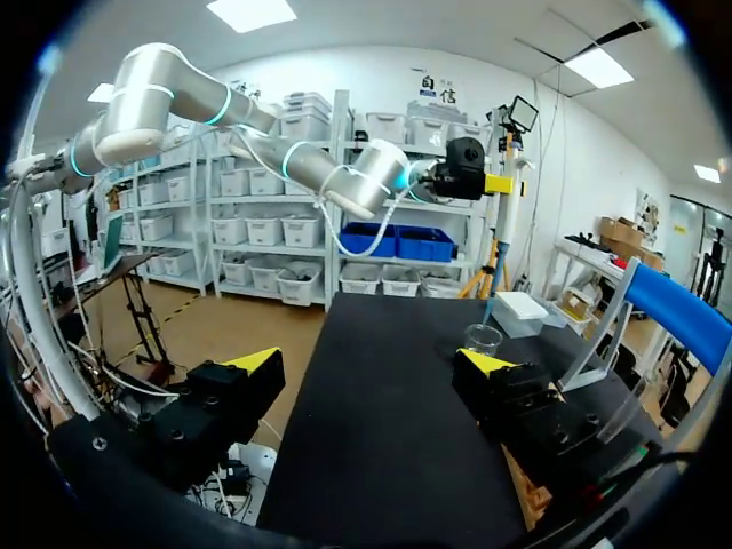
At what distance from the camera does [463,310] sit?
0.613m

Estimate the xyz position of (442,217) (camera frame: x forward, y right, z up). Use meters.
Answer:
(2.224, 0.686, 0.479)

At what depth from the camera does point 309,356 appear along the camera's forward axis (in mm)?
1453

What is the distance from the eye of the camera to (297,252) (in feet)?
6.092

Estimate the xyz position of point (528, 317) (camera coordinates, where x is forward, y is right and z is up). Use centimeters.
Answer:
(46.4, 36.7, -11.6)

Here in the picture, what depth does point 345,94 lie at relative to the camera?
4.697 ft

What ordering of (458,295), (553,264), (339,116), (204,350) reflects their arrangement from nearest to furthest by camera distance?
(204,350) → (339,116) → (458,295) → (553,264)

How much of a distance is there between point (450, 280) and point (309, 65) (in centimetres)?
256.9

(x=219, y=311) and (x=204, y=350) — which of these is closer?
(x=204, y=350)

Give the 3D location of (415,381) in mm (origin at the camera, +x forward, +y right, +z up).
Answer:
(374, 77, -194)

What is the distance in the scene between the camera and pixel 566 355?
1.312ft

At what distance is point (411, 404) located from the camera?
1.062 ft

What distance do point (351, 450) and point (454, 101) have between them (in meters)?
2.583

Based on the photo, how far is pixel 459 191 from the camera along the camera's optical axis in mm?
375

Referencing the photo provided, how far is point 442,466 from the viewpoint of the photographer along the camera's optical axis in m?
0.217

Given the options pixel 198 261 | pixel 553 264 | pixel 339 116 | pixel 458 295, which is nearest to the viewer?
pixel 339 116

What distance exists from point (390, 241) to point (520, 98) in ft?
4.675

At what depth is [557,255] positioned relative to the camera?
2.032 metres

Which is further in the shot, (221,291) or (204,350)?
(221,291)

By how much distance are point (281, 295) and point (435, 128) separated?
175.7 cm

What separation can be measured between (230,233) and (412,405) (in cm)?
201.9

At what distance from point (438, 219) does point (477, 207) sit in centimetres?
40.7

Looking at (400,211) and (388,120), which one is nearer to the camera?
(388,120)
